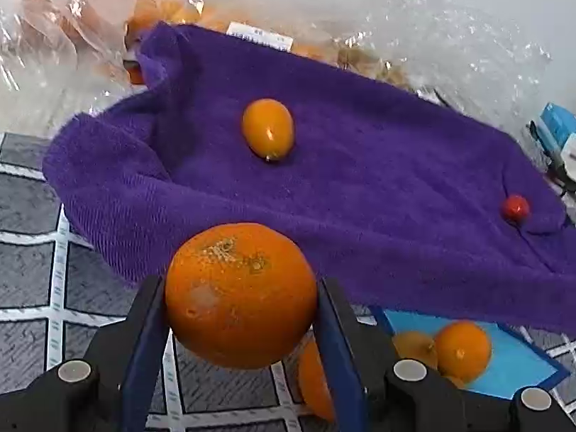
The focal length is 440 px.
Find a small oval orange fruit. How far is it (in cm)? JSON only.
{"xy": [267, 128], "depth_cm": 25.1}
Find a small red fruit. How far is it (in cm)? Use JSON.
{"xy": [516, 208], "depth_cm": 28.8}
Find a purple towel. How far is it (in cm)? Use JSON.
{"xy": [390, 196], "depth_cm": 27.6}
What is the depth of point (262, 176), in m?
0.249
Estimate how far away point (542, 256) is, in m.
0.271
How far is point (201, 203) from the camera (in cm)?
16.4
